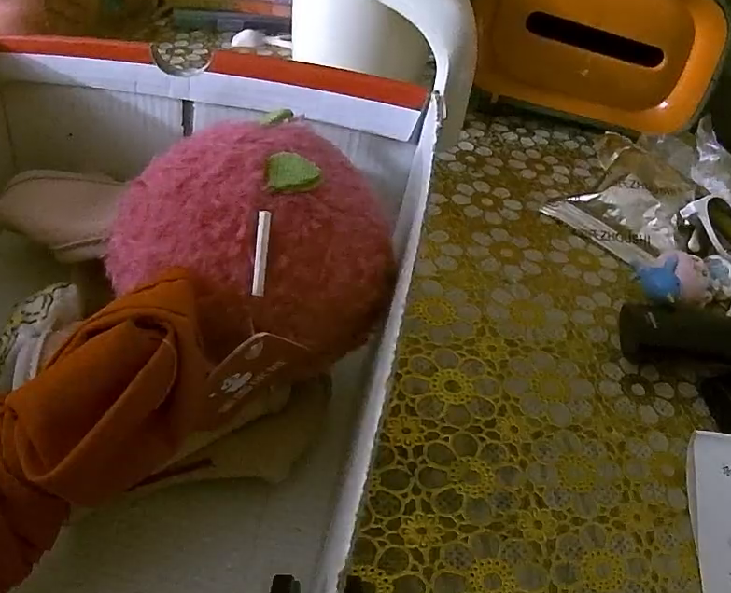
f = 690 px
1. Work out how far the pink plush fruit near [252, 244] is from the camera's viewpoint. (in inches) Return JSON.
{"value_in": 8.0}
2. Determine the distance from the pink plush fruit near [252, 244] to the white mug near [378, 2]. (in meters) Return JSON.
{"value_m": 0.244}
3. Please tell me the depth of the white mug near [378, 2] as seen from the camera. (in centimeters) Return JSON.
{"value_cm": 38.3}
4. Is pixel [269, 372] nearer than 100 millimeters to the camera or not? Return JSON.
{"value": false}
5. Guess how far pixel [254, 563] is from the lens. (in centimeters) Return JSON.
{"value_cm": 22.0}
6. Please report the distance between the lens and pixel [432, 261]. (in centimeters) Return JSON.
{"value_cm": 37.2}
